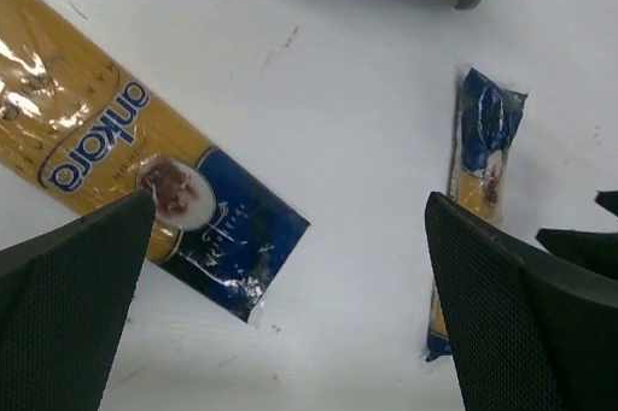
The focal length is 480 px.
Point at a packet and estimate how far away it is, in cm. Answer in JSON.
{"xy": [11, 77], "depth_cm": 24.1}
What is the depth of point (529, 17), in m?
0.531
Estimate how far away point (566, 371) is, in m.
0.065
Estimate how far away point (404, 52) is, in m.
0.426
